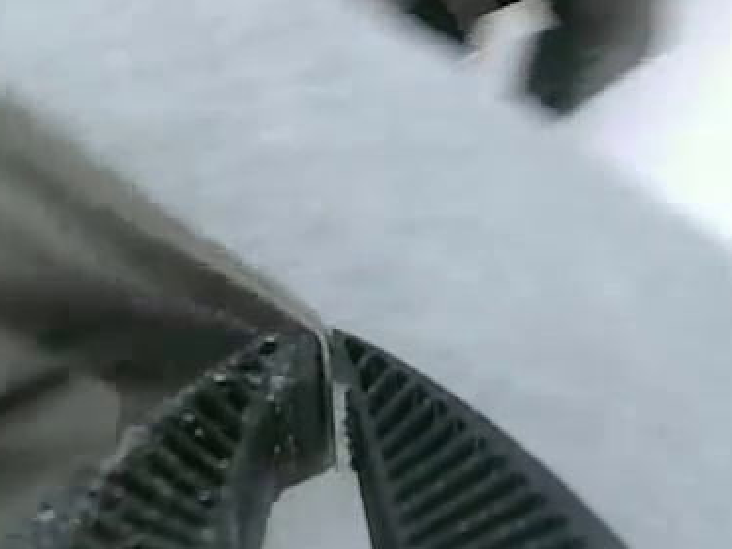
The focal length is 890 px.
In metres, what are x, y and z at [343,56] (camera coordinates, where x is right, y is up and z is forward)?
(-0.013, 0.122, 0.494)

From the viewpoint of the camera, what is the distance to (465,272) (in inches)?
18.52

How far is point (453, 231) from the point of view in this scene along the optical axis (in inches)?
18.79

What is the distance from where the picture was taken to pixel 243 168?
17.50 inches

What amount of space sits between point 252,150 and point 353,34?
0.338 feet

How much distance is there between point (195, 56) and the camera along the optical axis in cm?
45.8

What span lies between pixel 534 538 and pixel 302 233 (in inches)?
14.10

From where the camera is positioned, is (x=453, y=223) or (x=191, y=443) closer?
(x=191, y=443)

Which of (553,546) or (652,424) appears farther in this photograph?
(652,424)

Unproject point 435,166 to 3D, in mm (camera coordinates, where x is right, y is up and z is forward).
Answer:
(39, 60, 489)

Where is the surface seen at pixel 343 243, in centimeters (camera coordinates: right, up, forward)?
(-1.1, 1.6, 45.0)

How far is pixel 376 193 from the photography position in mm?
469

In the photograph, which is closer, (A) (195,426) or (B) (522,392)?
(A) (195,426)

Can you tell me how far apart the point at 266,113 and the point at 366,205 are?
0.071 meters

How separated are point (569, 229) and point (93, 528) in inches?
17.41

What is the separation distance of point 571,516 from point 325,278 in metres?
0.349

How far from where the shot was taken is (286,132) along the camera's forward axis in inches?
18.19

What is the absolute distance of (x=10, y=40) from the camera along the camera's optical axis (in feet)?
1.387

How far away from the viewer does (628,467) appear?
0.464 metres

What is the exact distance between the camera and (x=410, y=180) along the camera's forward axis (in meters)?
0.479

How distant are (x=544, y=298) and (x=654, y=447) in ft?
0.313
